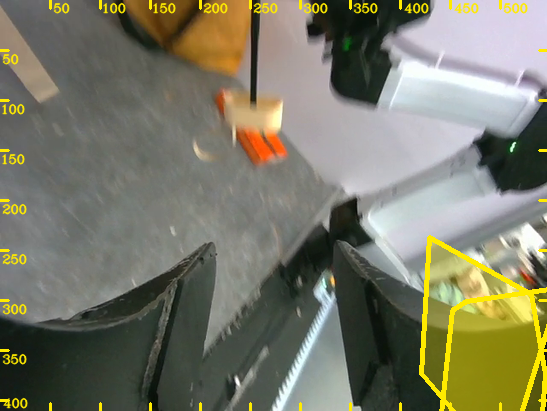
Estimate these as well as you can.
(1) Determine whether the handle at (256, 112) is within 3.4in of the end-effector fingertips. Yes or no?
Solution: No
